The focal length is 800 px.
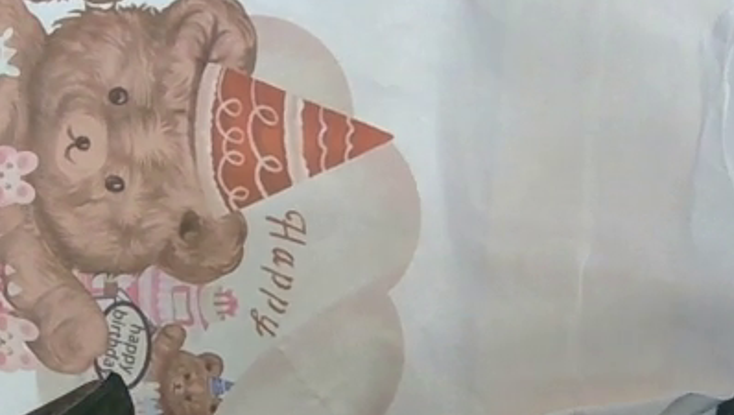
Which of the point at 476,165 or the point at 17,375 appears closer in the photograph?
the point at 476,165

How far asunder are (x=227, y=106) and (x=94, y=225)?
0.038 meters

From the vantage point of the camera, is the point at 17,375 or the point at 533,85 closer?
the point at 533,85

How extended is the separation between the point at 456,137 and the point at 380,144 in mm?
14

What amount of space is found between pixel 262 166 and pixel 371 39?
0.030 metres

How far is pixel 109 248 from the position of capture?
6.40 inches

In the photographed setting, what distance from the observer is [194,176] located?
0.156m

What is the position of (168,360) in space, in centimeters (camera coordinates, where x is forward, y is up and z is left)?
(15.9, -3.1, 4.0)

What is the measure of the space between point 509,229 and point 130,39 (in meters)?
0.085

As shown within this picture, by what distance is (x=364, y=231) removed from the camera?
145 millimetres

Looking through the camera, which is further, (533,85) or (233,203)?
(233,203)

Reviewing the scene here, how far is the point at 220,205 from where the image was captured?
0.154 metres

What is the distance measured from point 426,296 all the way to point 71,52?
90 mm

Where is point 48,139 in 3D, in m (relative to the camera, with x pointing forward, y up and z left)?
(0.169, 0.014, 0.066)

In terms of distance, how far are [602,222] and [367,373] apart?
0.165 feet

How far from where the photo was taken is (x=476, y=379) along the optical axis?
133mm

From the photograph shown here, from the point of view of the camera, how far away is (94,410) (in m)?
0.129

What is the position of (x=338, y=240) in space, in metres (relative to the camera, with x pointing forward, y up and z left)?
(0.147, -0.006, 0.005)

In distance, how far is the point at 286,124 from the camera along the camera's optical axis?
0.151 m

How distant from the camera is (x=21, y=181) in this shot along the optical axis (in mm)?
171

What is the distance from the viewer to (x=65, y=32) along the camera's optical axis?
0.557 feet
